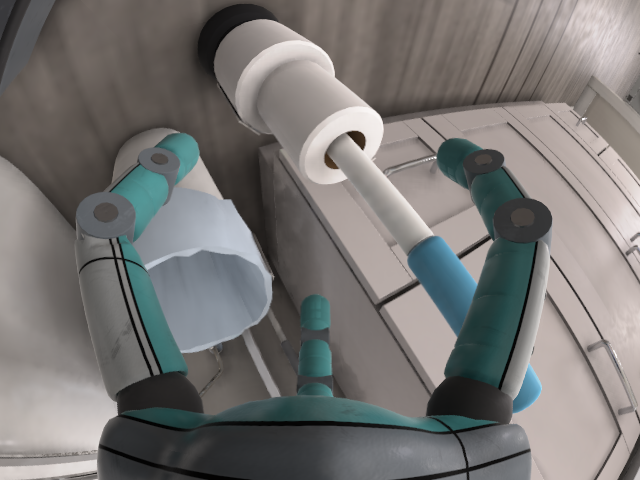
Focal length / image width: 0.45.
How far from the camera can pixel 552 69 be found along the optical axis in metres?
0.778

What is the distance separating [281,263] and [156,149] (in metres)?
0.645

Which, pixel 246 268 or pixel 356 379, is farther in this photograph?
pixel 356 379

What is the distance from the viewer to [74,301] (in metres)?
0.354

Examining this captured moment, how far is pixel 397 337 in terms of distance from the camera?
0.298m

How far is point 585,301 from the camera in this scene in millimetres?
324

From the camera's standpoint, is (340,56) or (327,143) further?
(340,56)

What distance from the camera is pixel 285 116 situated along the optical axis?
0.216m

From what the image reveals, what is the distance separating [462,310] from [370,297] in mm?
186

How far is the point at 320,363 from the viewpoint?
0.462 ft

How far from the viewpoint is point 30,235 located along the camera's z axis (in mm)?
277

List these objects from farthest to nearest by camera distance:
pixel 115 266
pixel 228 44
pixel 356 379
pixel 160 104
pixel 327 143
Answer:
pixel 356 379 > pixel 160 104 > pixel 228 44 > pixel 327 143 > pixel 115 266

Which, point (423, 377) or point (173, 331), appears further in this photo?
point (173, 331)

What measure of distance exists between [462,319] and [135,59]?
45.3 centimetres

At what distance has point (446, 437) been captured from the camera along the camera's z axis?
3.4 cm

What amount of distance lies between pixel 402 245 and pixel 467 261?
222 millimetres

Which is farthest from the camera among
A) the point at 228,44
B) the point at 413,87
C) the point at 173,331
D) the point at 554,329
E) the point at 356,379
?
the point at 413,87

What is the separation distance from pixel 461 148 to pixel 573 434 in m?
0.425

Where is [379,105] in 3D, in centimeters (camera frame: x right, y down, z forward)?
(13.2, -29.8, 58.8)

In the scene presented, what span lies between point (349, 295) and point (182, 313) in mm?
289

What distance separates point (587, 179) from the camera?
1.742 feet

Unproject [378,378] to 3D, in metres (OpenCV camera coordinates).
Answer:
(0.087, 0.206, 0.394)

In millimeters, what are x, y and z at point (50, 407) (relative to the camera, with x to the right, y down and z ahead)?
(-235, 146, 144)
